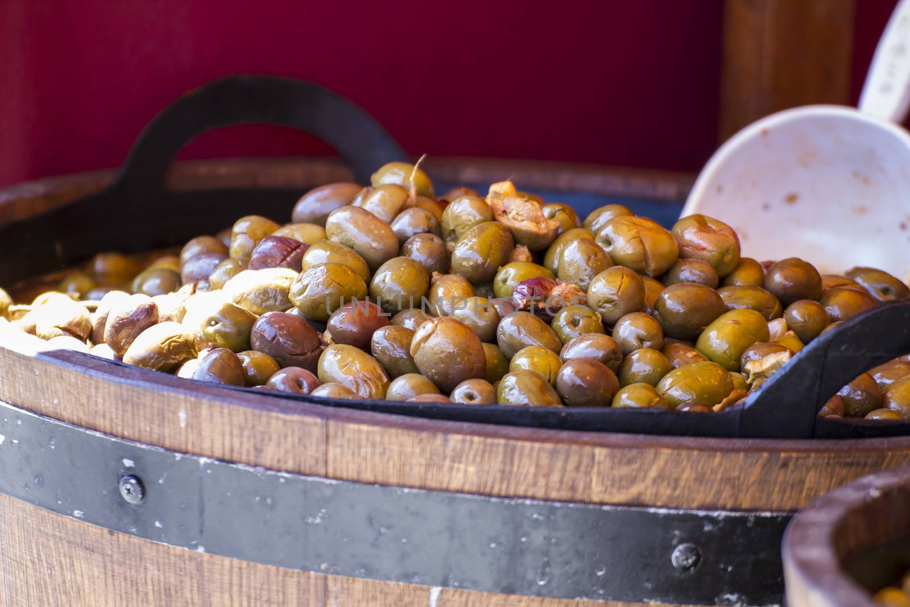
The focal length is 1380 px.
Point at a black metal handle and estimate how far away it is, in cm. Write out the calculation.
Pixel: (256, 108)
Endpoints: (136, 141), (371, 116)
Size in pixels = √((371 − 136)² + (141 − 116)²) = 236 px
True size ≈ 11.0 cm
Distance = focal length × true size ÷ size in pixels = 1380 × 11.0 ÷ 236 = 64.3 cm
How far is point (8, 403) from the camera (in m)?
0.39
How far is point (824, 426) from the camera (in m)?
0.37
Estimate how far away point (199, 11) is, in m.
0.66
